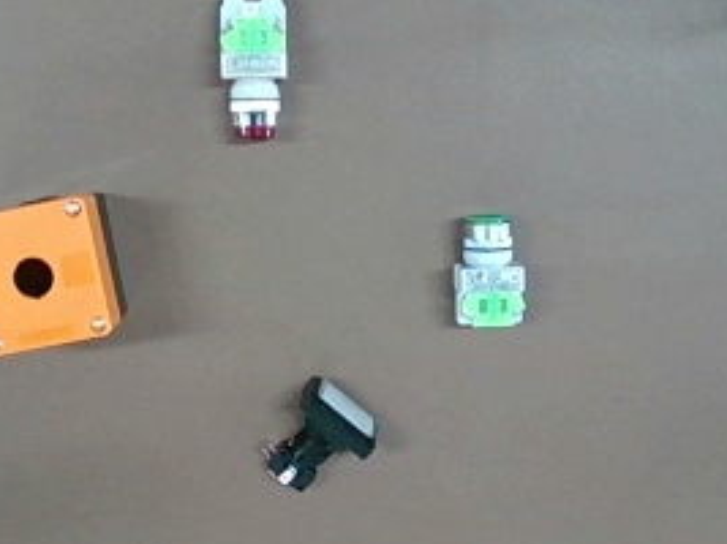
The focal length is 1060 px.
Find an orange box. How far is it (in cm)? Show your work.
Pixel: (42, 262)
Edge pixels: (28, 205), (55, 344)
Size in the image = sqrt((55 - 28)**2 + (344 - 205)**2) = 142 px
Actual size ~ 7.6 cm
Distance = focal length * actual size / size in the image = 1060 * 7.6 / 142 = 56.7 cm
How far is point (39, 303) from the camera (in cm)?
57.0
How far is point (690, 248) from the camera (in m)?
0.63
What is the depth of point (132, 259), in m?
0.63
